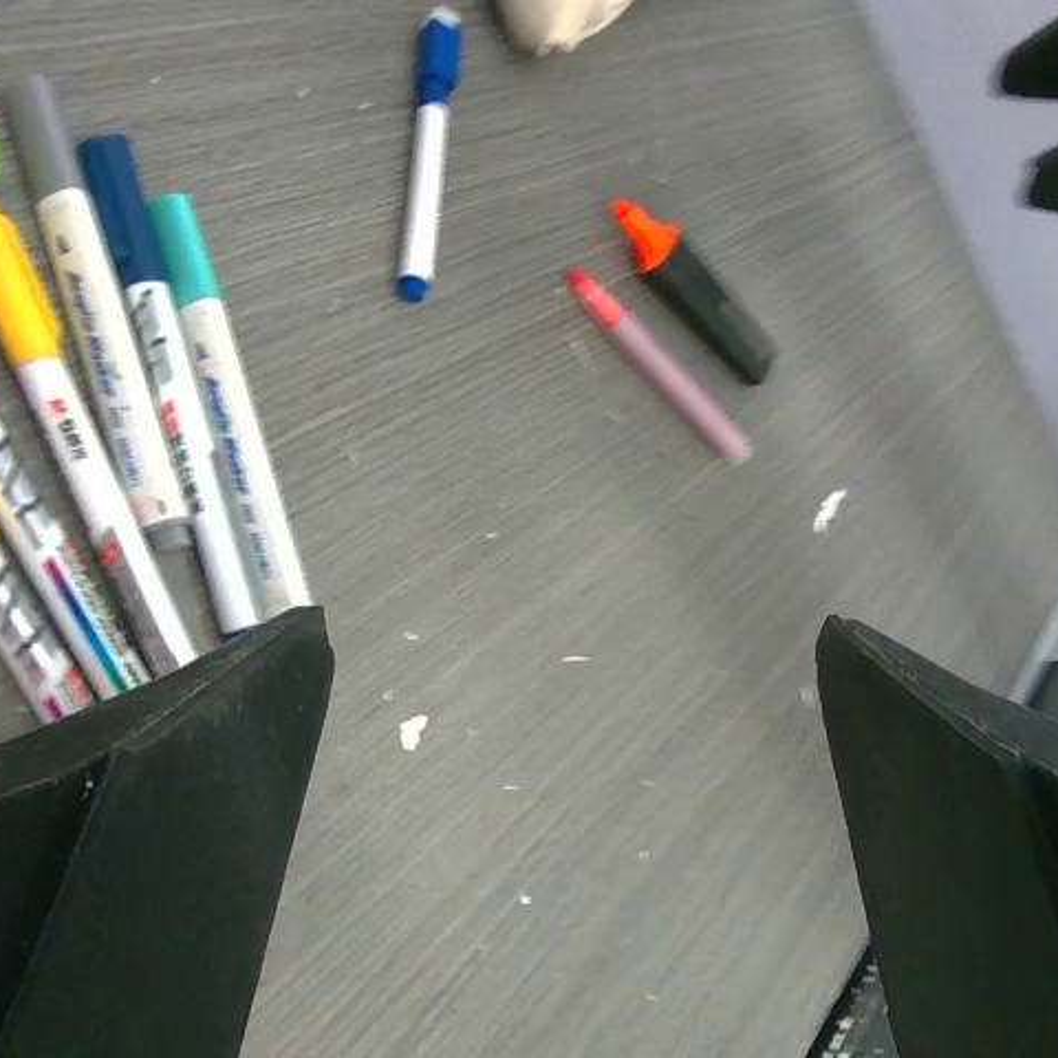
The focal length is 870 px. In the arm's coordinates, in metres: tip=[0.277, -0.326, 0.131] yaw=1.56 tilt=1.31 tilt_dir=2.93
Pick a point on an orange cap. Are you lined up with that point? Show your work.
Orange cap: at (655, 241)
Going straight down, the gripper lands at: (316, 706)
Offset right in the picture ≈ 0.106 m
Offset up in the picture ≈ 0.192 m
Picture right, in the arm's axes = (cos(yaw), sin(yaw)) = (cos(1.56), sin(1.56)) = (0.011, 1.000)
Picture up, in the arm's axes = (-sin(yaw), cos(yaw)) = (-1.000, 0.011)
Move = offset right · picture right + offset up · picture up = 0.106 · (0.011, 1.000) + 0.192 · (-1.000, 0.011) = (-0.191, 0.108) m
Target = tip + move = (0.277, -0.326) + (-0.191, 0.108) = (0.086, -0.218) m
Length of the move = √((-0.191)² + 0.108²) = 0.219 m
Lined up (within 0.02 m)? 0.219 ≥ 0.02, so no
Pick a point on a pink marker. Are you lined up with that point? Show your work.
Pink marker: at (624, 329)
Going straight down, the gripper lands at: (316, 706)
Offset right in the picture ≈ 0.097 m
Offset up in the picture ≈ 0.152 m
Picture right, in the arm's axes = (cos(yaw), sin(yaw)) = (cos(1.56), sin(1.56)) = (0.011, 1.000)
Picture up, in the arm's axes = (-sin(yaw), cos(yaw)) = (-1.000, 0.011)
Move = offset right · picture right + offset up · picture up = 0.097 · (0.011, 1.000) + 0.152 · (-1.000, 0.011) = (-0.151, 0.099) m
Target = tip + move = (0.277, -0.326) + (-0.151, 0.099) = (0.126, -0.227) m
Length of the move = √((-0.151)² + 0.099²) = 0.181 m
Lined up (within 0.02 m)? 0.181 ≥ 0.02, so no
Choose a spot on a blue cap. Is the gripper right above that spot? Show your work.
Blue cap: at (106, 155)
Going straight down, the gripper lands at: (316, 706)
Offset right in the picture ≈ -0.080 m
Offset up in the picture ≈ 0.129 m
Picture right, in the arm's axes = (cos(yaw), sin(yaw)) = (cos(1.56), sin(1.56)) = (0.011, 1.000)
Picture up, in the arm's axes = (-sin(yaw), cos(yaw)) = (-1.000, 0.011)
Move = offset right · picture right + offset up · picture up = -0.080 · (0.011, 1.000) + 0.129 · (-1.000, 0.011) = (-0.130, -0.079) m
Target = tip + move = (0.277, -0.326) + (-0.130, -0.079) = (0.147, -0.405) m
Length of the move = √((-0.130)² + (-0.079)²) = 0.152 m
Lined up (within 0.02 m)? 0.152 ≥ 0.02, so no
